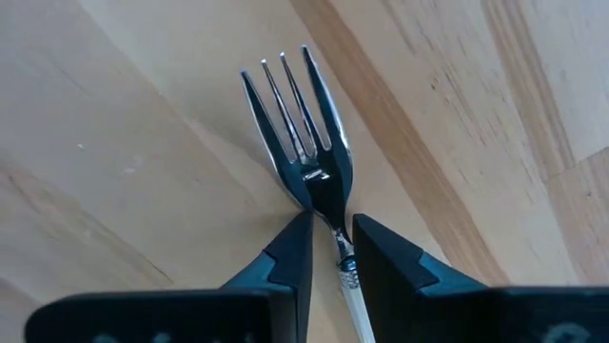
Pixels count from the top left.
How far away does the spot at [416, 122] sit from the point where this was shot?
The spot at [416, 122] lies at roughly 3.6 in from the camera.
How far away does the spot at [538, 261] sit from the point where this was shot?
The spot at [538, 261] lies at roughly 4.8 in from the camera.
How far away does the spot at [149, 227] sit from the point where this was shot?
The spot at [149, 227] lies at roughly 3.8 in from the camera.
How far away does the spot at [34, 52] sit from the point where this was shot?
The spot at [34, 52] lies at roughly 2.9 in from the camera.
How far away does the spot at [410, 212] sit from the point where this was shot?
The spot at [410, 212] lies at roughly 4.2 in from the camera.
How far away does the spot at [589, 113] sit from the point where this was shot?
The spot at [589, 113] lies at roughly 3.8 in from the camera.
